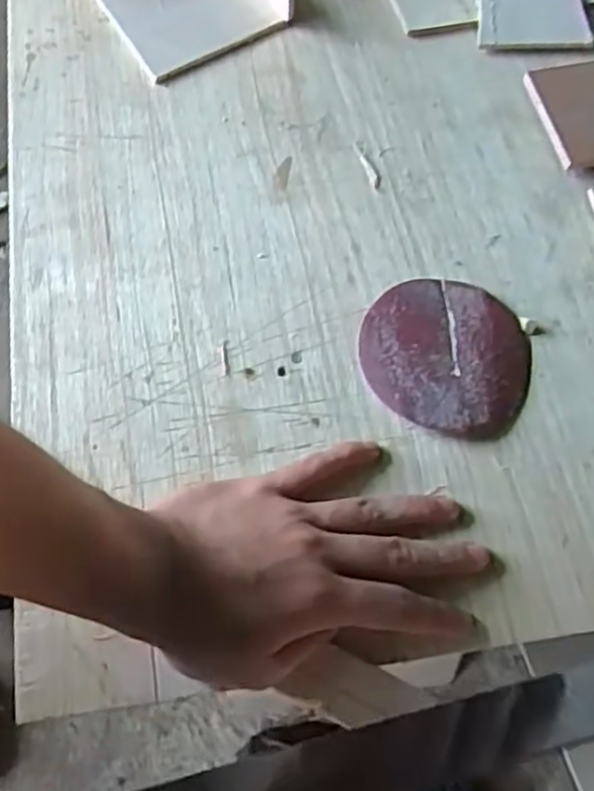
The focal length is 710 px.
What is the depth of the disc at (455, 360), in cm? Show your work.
Endpoints: (357, 359), (532, 359)
Physical size: about 10.2 cm
Size in pixels = 532 - 357 = 175 px
Depth = focal length * physical size / size in pixels = 710 * 10.2 / 175 = 41.4 cm
